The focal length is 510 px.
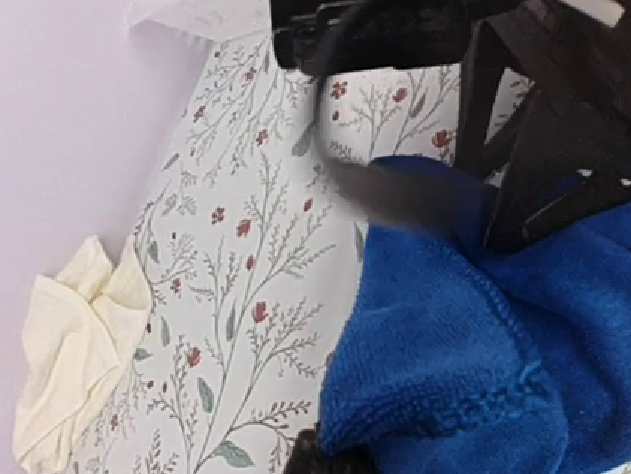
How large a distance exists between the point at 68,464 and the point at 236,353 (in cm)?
27.9

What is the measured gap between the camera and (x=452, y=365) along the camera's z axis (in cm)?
10.0

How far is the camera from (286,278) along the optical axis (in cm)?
34.0

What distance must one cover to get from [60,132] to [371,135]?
1.063ft

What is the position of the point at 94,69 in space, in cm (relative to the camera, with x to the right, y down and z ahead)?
(-23.2, -17.0, 47.9)

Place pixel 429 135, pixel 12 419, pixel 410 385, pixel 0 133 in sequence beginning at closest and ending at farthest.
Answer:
pixel 410 385, pixel 429 135, pixel 0 133, pixel 12 419

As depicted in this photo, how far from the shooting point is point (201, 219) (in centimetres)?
43.4

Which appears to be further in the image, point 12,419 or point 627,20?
point 12,419

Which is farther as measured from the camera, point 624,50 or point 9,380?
point 9,380

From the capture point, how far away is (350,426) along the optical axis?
0.085m

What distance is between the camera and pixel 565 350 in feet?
0.634

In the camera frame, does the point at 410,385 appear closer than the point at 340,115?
Yes

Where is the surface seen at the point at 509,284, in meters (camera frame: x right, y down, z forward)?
(0.083, 0.021, 0.208)

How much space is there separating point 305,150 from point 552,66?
0.830 ft

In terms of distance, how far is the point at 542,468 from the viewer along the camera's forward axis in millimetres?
109

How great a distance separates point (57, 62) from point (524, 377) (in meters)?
0.506

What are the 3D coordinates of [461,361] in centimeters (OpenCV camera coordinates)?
(3.0, 2.6, 10.2)

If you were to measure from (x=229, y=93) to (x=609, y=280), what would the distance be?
15.56 inches

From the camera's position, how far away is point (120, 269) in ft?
1.568

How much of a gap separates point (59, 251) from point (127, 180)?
0.107 meters

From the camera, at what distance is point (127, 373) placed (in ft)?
1.413

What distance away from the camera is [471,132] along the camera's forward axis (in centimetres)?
19.9

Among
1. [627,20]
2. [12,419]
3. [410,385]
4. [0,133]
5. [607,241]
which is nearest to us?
[410,385]
